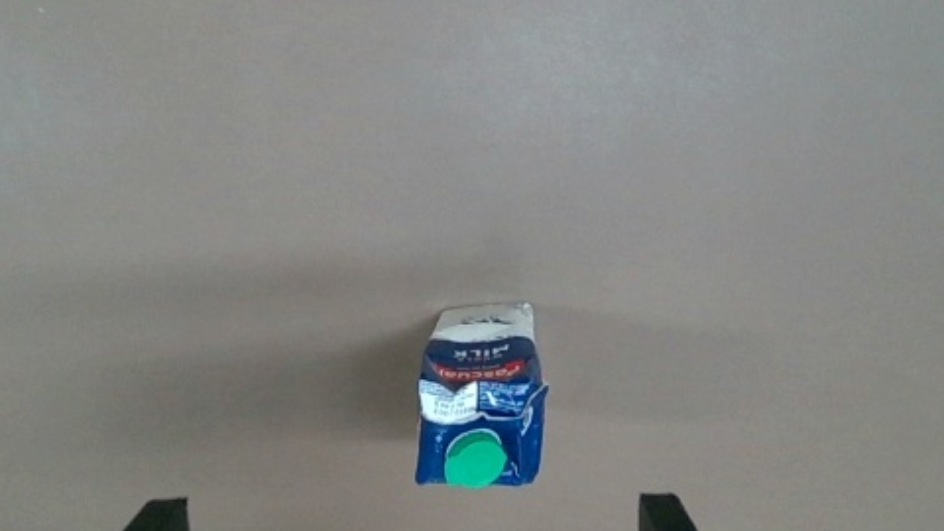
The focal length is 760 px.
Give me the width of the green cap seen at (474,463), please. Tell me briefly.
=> About 3.3 centimetres, judging by the image.
